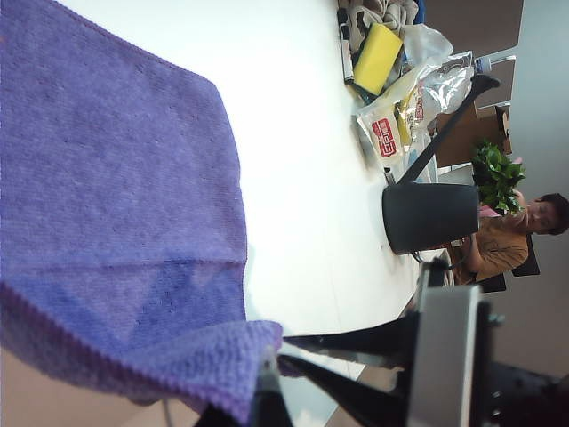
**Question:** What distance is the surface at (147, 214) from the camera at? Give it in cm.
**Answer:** 27.3 cm

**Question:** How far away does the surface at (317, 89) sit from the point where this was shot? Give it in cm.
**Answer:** 58.6 cm

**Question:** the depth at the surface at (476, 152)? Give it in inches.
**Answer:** 55.3 in

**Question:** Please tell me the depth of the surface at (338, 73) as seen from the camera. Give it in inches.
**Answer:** 26.7 in

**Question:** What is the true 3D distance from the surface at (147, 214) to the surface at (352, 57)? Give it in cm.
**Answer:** 56.1 cm

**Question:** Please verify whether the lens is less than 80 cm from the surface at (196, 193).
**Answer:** Yes

